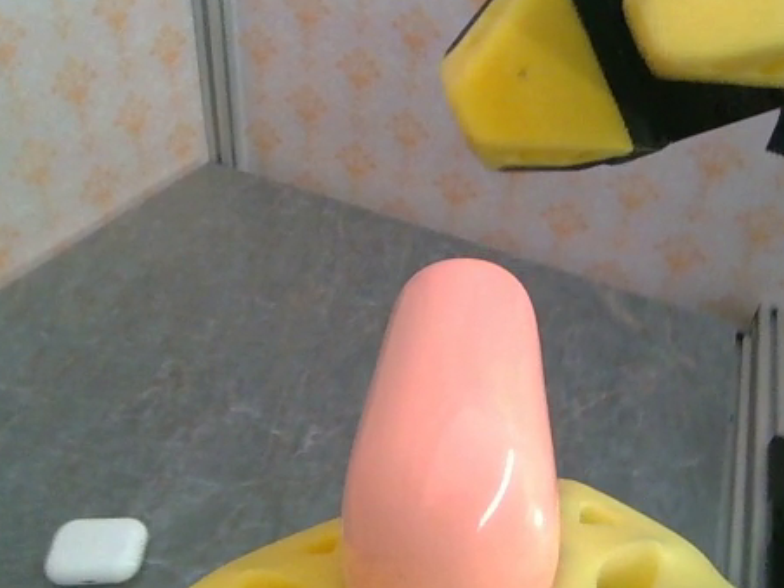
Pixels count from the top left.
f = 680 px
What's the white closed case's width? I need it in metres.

0.043 m

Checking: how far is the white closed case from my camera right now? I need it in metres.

0.450 m

